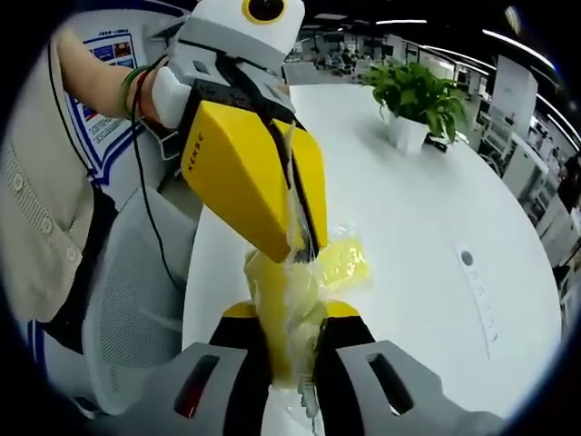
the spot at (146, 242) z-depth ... 27.9 cm.
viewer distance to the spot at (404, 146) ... 55.3 cm.
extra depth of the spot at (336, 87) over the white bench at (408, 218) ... 92.7 cm.
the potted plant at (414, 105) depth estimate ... 41.6 cm.
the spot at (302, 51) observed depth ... 414.4 cm.
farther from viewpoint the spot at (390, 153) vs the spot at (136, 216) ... The spot at (390, 153).
